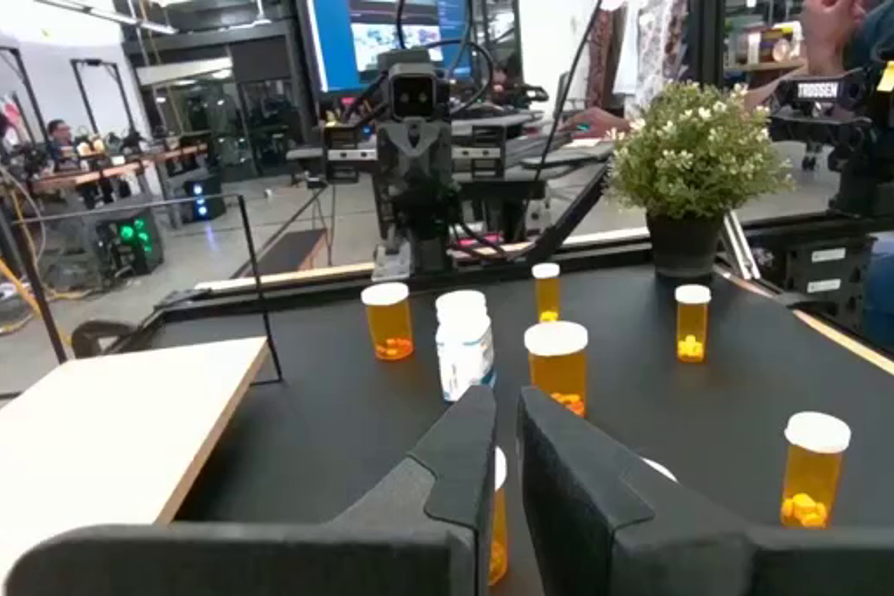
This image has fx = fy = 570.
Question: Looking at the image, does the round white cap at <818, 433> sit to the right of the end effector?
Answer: Yes.

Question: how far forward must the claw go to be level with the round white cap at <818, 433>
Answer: 14.5 centimeters.

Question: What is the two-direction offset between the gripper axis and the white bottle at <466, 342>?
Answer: Right: 0.2 centimeters, then down: 11.3 centimeters.

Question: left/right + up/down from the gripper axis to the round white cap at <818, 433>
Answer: Right: 17.2 centimeters, then down: 9.2 centimeters.

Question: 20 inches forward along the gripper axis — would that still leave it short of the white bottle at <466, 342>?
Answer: No.

